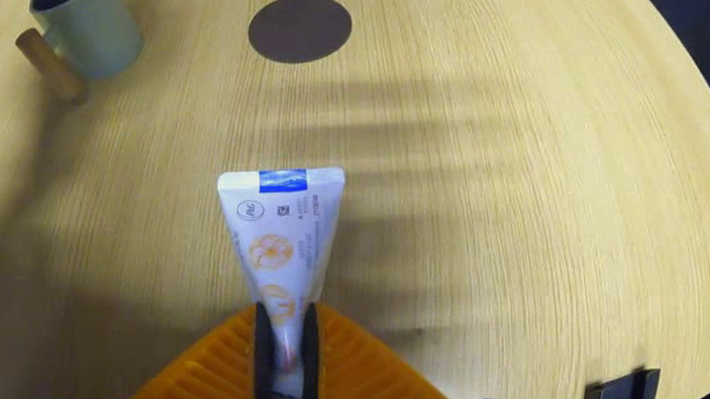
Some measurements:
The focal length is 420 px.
### what is distance between the point at (437, 256) and the point at (37, 214)
(in cm) Just the number.
28.0

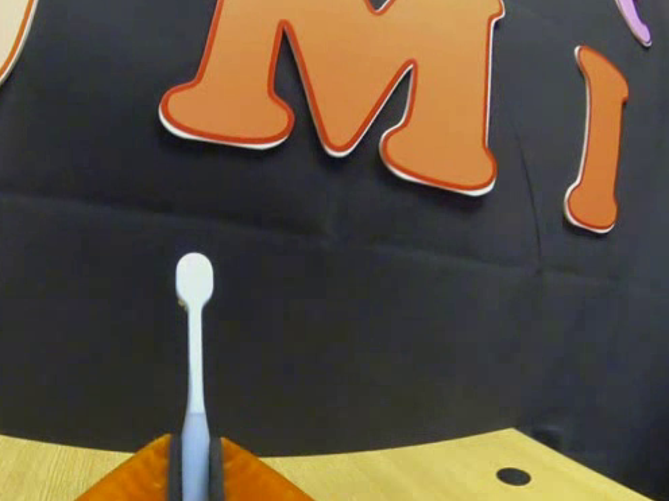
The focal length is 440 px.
### what is distance between the point at (356, 46) and the point at (286, 290)
(in cm) Just the number.
29.9

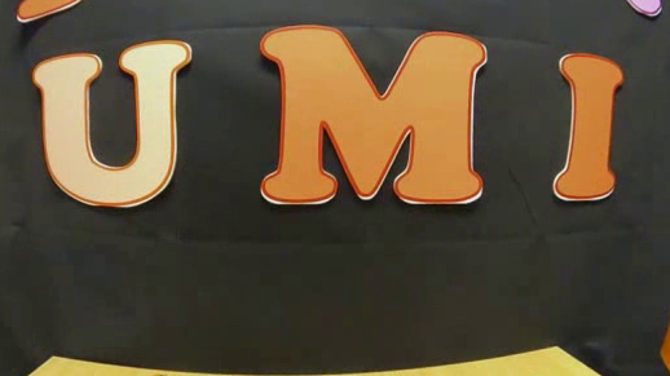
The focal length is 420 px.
### what is distance between the point at (427, 230) and the point at (238, 375)
(in cm) Just the number.
41.3

